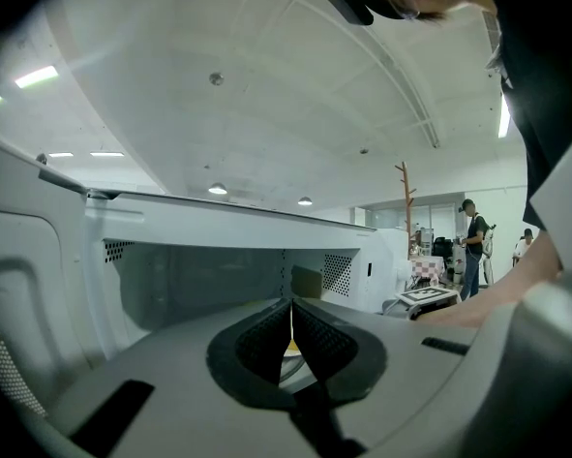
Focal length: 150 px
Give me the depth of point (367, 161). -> Maybe 405 cm.
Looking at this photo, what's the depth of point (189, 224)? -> About 10 cm.
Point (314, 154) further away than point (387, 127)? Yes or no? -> Yes
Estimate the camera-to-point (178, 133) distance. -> It's roughly 274 cm from the lens.
